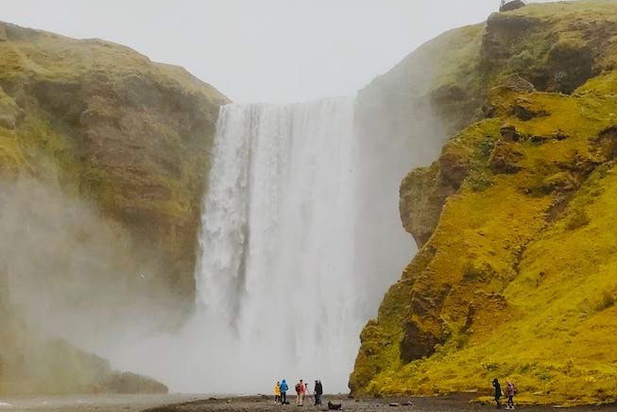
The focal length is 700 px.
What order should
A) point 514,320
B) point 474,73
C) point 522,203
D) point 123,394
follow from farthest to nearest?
point 474,73 → point 123,394 → point 522,203 → point 514,320

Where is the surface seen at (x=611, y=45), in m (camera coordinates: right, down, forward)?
(28.98, -15.32, 67.66)

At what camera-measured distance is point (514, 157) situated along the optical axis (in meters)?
57.4

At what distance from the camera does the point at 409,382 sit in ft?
143

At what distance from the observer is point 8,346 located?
64.7 m

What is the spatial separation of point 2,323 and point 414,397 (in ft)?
141

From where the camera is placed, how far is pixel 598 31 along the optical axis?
70.5m

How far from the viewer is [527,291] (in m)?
46.6

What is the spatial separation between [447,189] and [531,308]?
17.1 metres

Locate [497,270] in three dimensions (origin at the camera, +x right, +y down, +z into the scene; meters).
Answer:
(13.18, 4.51, 49.40)

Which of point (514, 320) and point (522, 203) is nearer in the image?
point (514, 320)

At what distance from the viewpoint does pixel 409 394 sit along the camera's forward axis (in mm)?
42417

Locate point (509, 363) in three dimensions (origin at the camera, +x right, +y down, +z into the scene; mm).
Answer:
(10687, 8355, 37687)

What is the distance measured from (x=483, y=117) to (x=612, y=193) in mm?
20860

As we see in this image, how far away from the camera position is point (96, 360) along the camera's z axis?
233ft

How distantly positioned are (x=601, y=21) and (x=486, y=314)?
133 ft

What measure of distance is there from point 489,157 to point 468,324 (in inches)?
722

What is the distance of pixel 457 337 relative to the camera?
45254 mm

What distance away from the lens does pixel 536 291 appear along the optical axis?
151 ft

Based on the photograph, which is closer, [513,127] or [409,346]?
[409,346]

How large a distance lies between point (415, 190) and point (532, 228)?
13.5m

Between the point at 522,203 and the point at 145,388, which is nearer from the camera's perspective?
the point at 522,203

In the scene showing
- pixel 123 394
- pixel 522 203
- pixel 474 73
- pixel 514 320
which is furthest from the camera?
pixel 474 73
